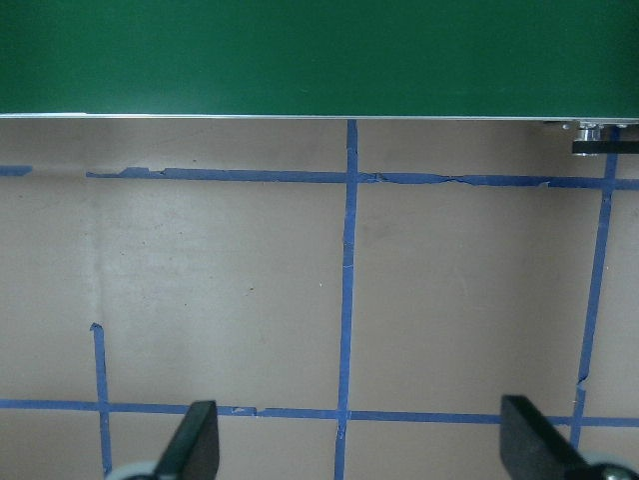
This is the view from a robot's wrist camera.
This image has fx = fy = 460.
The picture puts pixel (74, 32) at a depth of 34.9 cm.
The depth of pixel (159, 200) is 44.2 cm.
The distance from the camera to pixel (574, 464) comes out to 10.9 cm.
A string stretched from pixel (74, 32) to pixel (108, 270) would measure 21.6 cm.
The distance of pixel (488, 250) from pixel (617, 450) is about 25.7 cm.
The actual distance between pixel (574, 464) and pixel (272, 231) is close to 35.8 cm.
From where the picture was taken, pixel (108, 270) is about 45.5 cm away.
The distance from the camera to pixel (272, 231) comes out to 44.5 cm.
